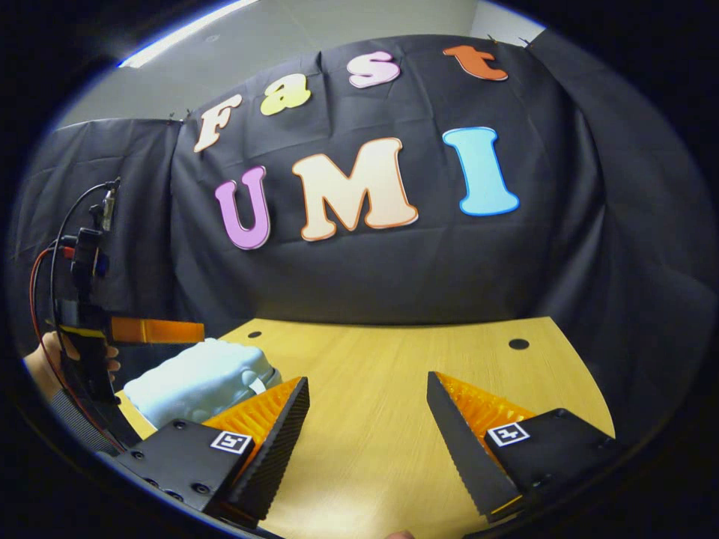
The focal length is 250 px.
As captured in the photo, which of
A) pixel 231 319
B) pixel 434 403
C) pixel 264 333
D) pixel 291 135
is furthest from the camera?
pixel 231 319

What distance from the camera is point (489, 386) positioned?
38.1 cm

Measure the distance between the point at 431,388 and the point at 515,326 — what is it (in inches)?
24.18

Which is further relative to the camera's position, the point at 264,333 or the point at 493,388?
the point at 264,333

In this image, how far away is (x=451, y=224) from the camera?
0.621m

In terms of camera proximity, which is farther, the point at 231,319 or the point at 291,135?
the point at 231,319

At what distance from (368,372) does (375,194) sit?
0.547 m

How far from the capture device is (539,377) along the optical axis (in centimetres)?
35.0

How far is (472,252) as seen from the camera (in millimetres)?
619

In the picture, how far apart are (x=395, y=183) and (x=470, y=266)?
34.4 cm

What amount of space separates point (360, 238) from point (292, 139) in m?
0.475

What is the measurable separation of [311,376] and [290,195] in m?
0.626

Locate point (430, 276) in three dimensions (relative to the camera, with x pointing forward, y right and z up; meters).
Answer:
(0.674, 0.206, -0.023)

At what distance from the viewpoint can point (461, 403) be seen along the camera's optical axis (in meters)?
0.099

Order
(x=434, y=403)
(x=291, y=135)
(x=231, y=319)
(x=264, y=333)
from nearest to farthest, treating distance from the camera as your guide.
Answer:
(x=434, y=403)
(x=291, y=135)
(x=264, y=333)
(x=231, y=319)

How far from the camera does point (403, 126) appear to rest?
599 millimetres

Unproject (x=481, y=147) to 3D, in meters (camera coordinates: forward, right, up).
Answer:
(0.542, 0.348, 0.403)

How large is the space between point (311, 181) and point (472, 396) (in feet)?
2.480

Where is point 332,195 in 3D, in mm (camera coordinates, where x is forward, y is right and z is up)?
(699, -84, 260)

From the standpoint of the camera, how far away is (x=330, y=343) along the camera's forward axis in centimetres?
68.6

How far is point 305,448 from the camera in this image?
0.298 metres

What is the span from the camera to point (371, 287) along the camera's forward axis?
28.90 inches

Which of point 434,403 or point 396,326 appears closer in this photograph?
point 434,403
